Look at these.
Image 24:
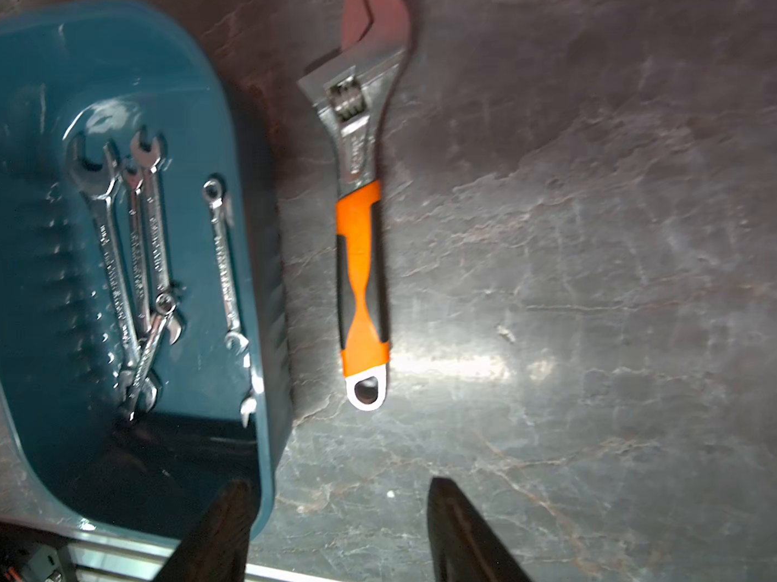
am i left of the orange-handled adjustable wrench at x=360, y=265 yes
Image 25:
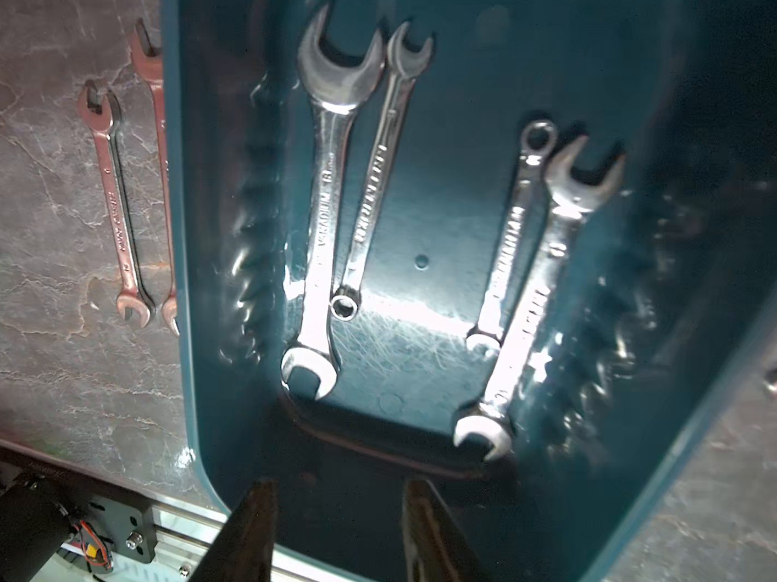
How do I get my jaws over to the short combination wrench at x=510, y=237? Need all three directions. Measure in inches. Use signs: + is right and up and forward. (2.9, 1.5, 3.5)
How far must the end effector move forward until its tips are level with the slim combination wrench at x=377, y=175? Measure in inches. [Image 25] 4.1
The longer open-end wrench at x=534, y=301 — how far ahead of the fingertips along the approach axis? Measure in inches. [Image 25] 3.2
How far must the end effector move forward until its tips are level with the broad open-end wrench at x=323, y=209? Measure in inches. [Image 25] 4.3
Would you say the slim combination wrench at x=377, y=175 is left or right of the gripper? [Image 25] right
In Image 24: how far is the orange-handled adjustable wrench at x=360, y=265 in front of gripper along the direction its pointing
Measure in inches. 4.6
